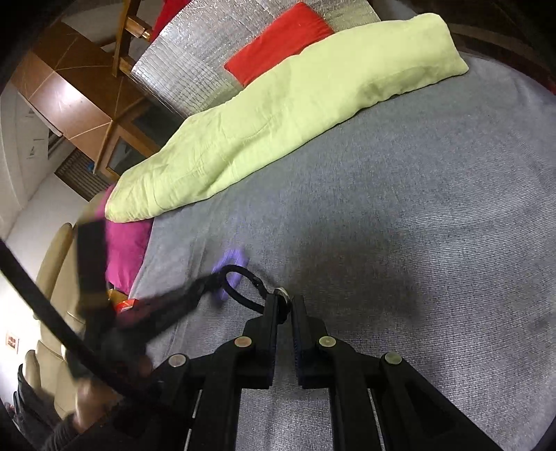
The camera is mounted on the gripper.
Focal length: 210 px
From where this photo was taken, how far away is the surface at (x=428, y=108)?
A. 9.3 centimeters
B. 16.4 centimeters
B
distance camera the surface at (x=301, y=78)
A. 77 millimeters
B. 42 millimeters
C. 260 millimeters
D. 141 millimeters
C
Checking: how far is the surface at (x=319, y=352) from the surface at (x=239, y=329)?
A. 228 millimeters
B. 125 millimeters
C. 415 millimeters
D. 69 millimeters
B
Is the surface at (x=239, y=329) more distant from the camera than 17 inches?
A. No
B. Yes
A
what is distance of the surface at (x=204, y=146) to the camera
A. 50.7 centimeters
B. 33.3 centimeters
B
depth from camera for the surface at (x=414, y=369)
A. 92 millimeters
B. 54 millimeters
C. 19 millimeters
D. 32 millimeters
B
